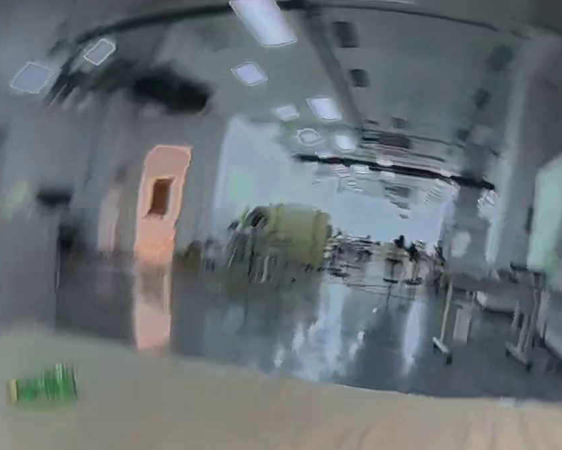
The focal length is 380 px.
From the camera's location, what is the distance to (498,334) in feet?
12.344

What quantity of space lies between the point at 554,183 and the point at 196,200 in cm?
609.2

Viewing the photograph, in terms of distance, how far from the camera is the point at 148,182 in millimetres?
7596

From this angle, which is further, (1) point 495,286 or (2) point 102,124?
(2) point 102,124

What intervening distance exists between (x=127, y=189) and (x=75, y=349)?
688.6 cm

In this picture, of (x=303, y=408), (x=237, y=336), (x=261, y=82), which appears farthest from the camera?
(x=261, y=82)

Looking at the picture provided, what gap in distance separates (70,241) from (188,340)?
5.337 meters

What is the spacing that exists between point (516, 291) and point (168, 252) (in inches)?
251.54

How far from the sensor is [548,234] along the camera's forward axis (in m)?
3.198

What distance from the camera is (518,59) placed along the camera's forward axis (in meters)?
3.761

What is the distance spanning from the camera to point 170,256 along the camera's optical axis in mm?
7530

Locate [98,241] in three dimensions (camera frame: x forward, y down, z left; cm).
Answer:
(732.6, 11.5, 368.3)

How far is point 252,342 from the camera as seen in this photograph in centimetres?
314.2

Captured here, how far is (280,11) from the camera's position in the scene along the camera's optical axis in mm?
4550

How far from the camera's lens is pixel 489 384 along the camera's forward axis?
84.64 inches

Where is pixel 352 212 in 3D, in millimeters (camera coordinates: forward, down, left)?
(7332, -246, -1359)

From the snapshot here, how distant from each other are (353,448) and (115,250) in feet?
25.062

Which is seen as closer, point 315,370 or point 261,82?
point 315,370

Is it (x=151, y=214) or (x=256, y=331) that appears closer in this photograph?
(x=256, y=331)

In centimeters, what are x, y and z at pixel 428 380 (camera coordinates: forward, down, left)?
(226.1, 103.3, -97.9)

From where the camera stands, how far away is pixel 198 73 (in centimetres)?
732.1

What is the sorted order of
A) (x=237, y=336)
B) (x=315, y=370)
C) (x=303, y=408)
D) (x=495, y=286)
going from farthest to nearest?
1. (x=237, y=336)
2. (x=495, y=286)
3. (x=315, y=370)
4. (x=303, y=408)

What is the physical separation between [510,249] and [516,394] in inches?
142.28
